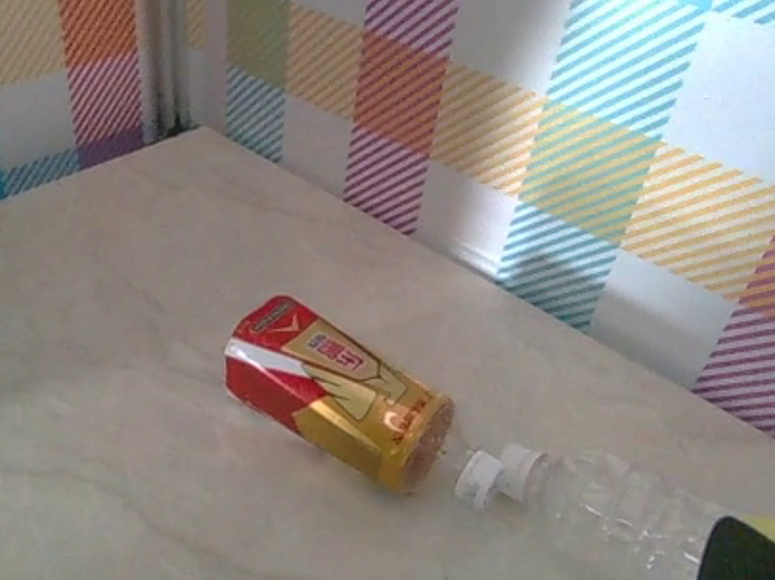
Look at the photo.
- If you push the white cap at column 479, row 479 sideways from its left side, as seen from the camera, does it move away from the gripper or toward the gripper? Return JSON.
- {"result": "away from the gripper"}
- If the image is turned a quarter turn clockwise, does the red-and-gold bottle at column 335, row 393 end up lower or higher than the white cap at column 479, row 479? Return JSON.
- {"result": "higher"}
